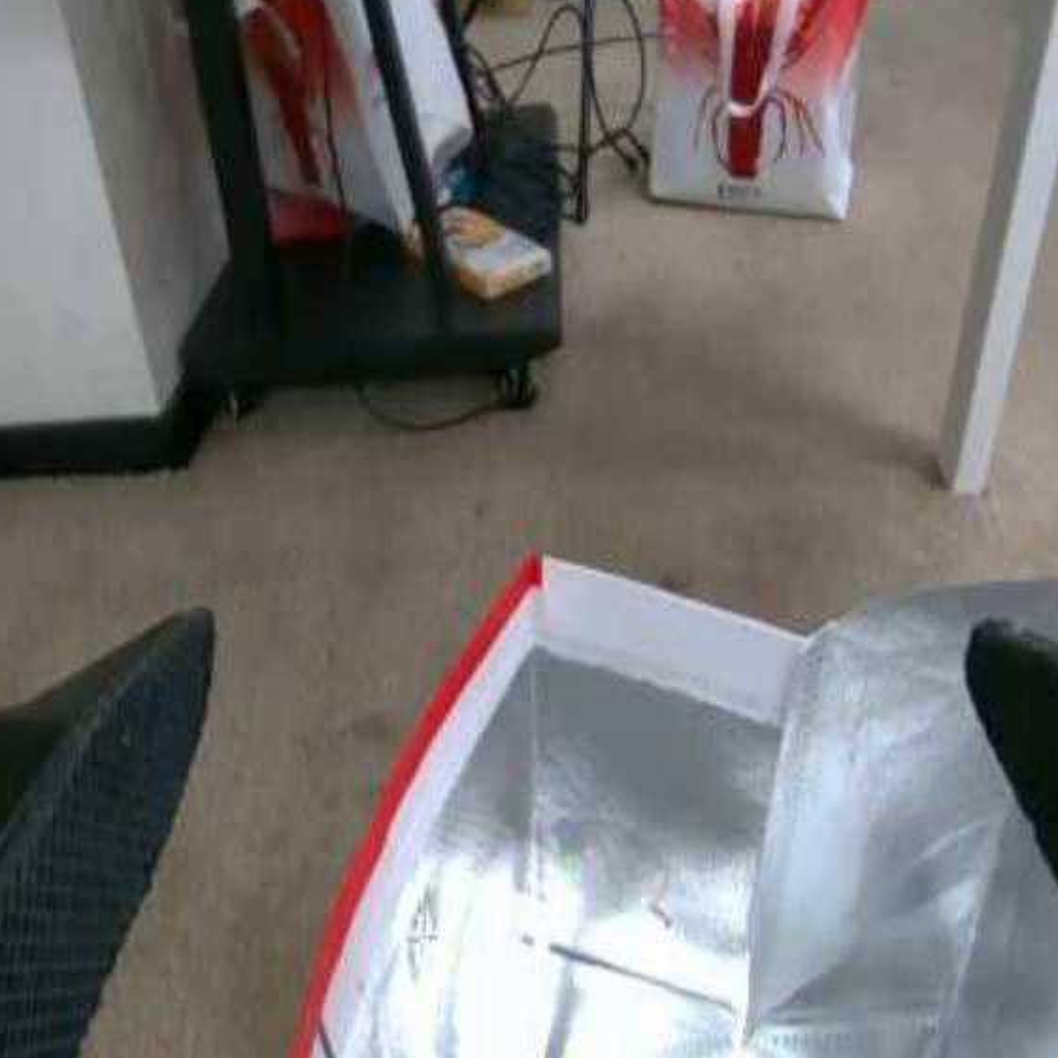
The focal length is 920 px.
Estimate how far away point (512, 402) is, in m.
1.02
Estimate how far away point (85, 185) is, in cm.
85.1
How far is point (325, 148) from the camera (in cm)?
105.8
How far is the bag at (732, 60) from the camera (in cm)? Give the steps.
Actual span ~ 26.2 cm
Opposite edges: (661, 55), (854, 69)
Span in the image = sqrt((854 - 661)**2 + (69 - 55)**2) = 194 px
Depth = focal length * actual span / span in the image = 920 * 26.2 / 194 = 124.2 cm
